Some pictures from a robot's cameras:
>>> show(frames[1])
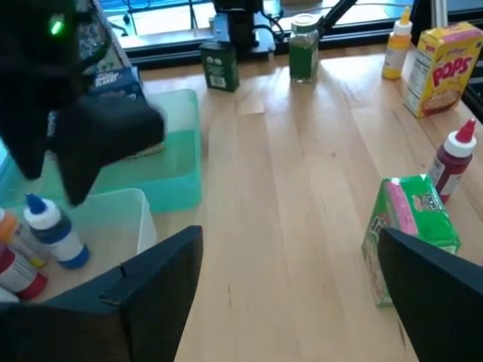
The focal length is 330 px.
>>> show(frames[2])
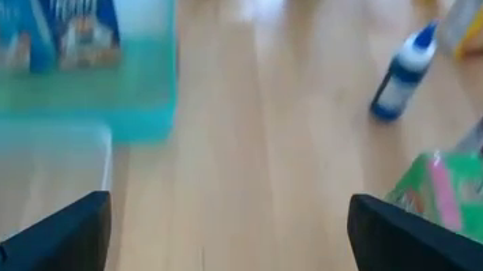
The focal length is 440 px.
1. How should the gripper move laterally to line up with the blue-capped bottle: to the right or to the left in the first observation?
Left.
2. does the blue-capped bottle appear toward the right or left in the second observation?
Right.
